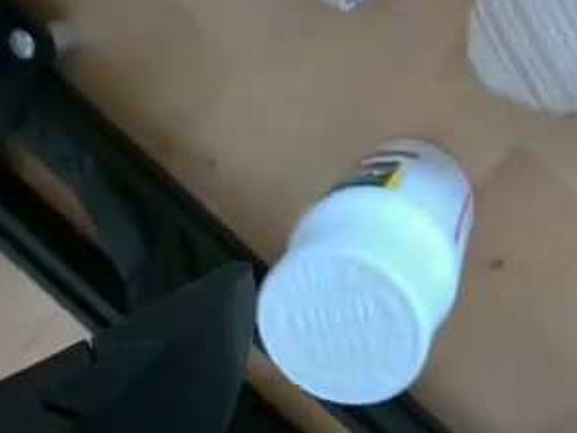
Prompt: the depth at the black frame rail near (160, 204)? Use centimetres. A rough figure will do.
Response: Approximately 25 centimetres.

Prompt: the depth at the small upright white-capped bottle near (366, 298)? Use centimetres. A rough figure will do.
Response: Approximately 15 centimetres.

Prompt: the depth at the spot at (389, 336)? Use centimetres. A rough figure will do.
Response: Approximately 15 centimetres.

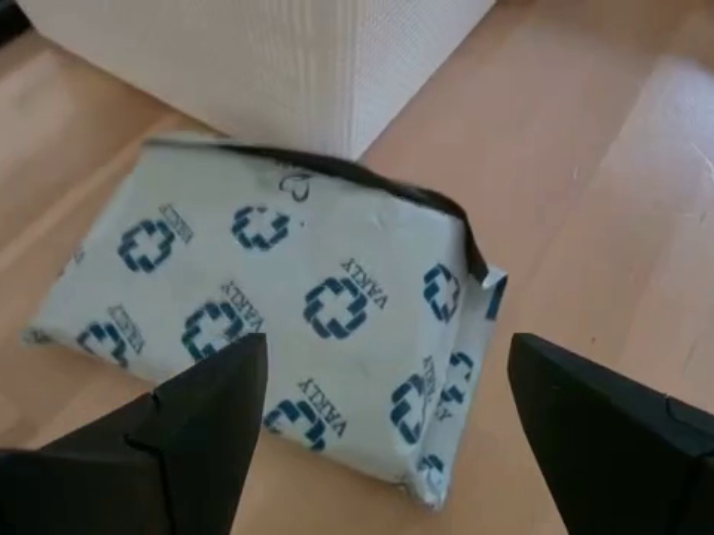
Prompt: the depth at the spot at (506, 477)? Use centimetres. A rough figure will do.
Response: Approximately 20 centimetres.

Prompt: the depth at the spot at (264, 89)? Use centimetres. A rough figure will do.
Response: Approximately 24 centimetres.

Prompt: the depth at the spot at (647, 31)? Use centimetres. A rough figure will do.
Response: Approximately 35 centimetres.

